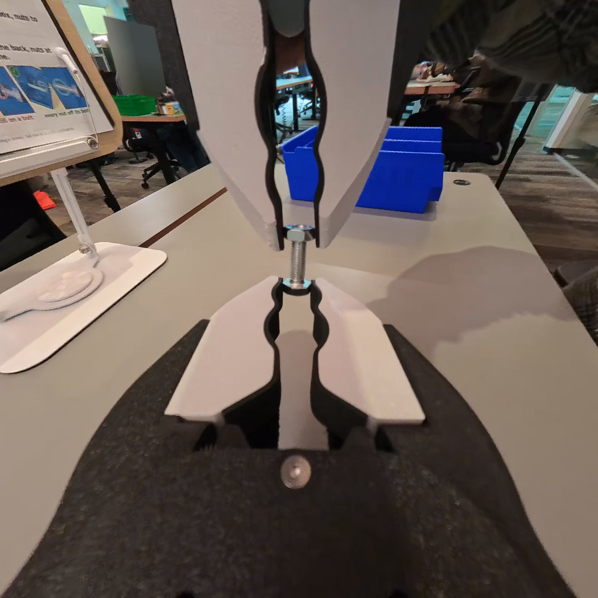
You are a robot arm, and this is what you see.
- Depth of point x=415, y=272 from the viewer? Answer in a sentence.
- It's roughly 336 mm from the lens.
- From the camera's point of view, is point x=532, y=153 more than 6000 mm away? Write 1 for yes and 0 for no.
- 0
- farther from camera: point x=288, y=459 or point x=231, y=220? Answer in a sentence.
- The farther one is point x=231, y=220.
- farther from camera: point x=535, y=517 or point x=437, y=213? Tell me briefly.
- Looks like point x=437, y=213.
- Estimate the distance between the camera and point x=305, y=37. Tell me briefly.
- Close to 77 mm.
- How far do you reckon point x=535, y=517 is from point x=231, y=220? Tell me briefly.
- ~512 mm
